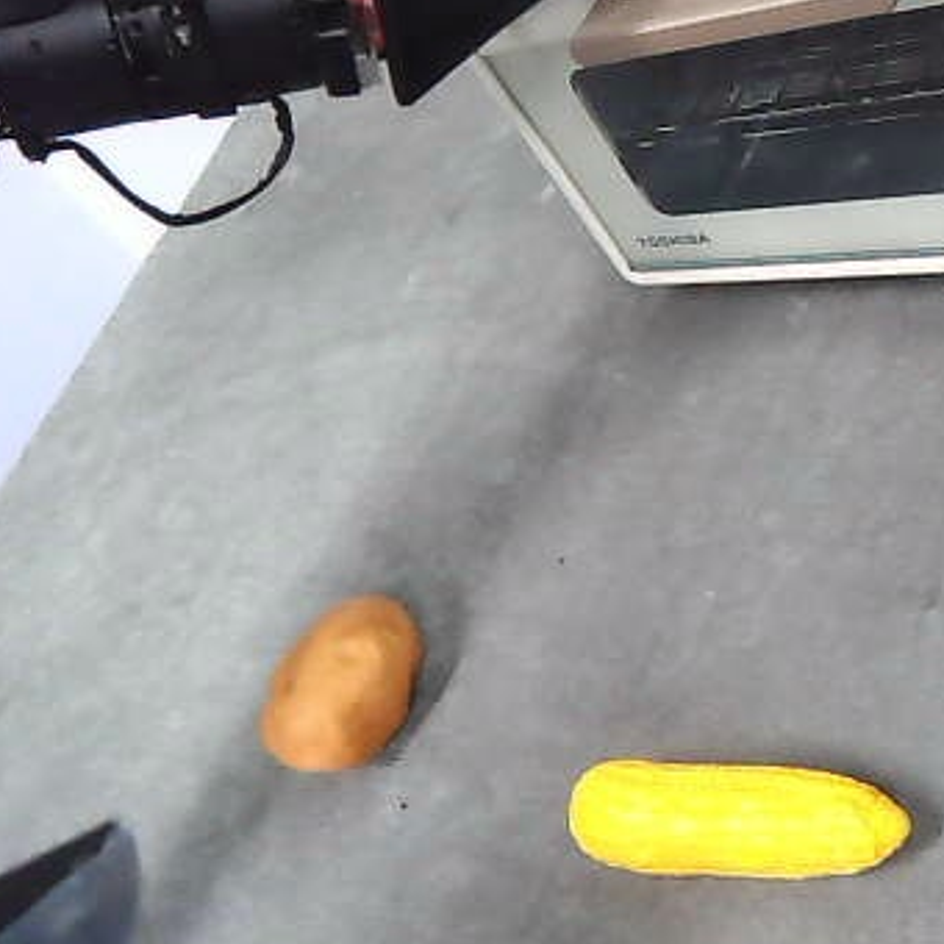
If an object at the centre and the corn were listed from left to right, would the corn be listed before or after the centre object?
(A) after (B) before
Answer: A
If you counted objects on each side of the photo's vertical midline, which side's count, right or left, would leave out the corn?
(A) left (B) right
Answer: A
